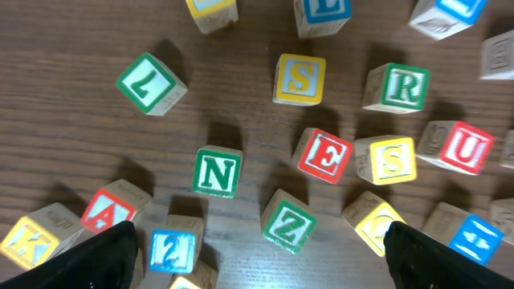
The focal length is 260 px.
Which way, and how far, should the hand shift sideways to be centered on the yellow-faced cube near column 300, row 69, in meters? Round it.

right by 0.03

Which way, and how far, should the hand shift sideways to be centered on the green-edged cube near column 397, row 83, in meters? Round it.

right by 0.09

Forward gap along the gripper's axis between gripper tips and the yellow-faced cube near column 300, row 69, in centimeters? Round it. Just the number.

10

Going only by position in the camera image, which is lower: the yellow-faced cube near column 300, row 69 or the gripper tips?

the gripper tips

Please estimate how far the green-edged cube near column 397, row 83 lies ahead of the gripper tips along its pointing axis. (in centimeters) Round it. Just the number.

10

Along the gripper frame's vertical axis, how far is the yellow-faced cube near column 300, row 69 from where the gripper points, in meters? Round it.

up by 0.04

